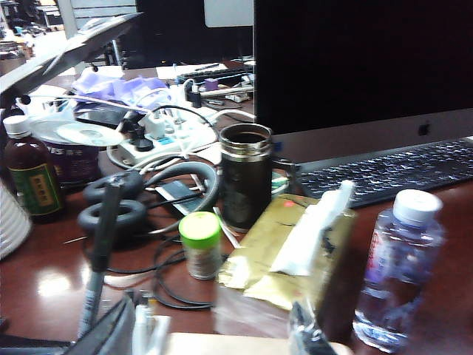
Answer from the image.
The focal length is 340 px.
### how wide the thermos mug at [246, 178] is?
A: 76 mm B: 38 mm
A

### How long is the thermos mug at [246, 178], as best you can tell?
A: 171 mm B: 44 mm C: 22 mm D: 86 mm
A

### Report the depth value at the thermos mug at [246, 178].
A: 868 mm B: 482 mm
B

